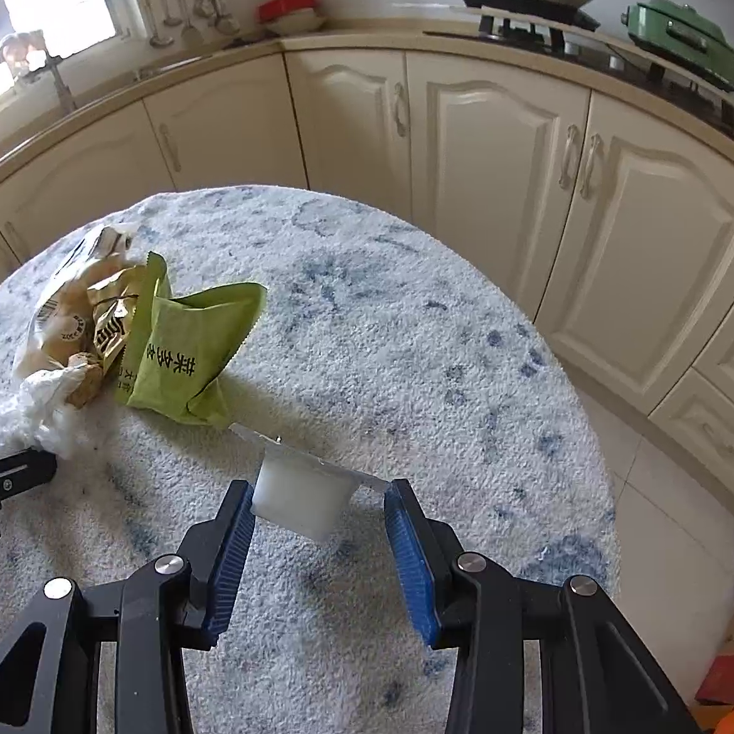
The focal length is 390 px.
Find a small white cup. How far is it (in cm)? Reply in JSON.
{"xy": [303, 496], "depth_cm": 10.5}
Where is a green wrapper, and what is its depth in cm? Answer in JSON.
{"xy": [187, 349], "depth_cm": 14.1}
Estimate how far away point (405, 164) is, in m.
0.823
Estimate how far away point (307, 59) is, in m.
0.740
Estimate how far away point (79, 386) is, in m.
0.166
